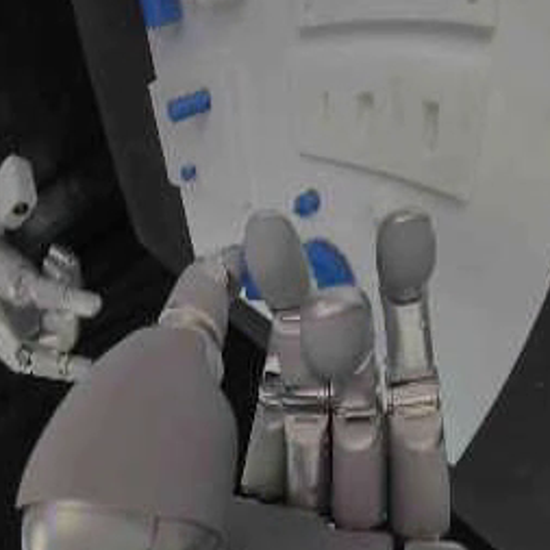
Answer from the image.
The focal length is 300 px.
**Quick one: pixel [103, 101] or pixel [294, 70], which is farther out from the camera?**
pixel [103, 101]

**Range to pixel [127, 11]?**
30.9 cm

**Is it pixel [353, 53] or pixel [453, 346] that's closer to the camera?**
pixel [353, 53]

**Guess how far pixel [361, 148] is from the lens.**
16.7 cm

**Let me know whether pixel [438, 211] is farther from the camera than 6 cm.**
yes

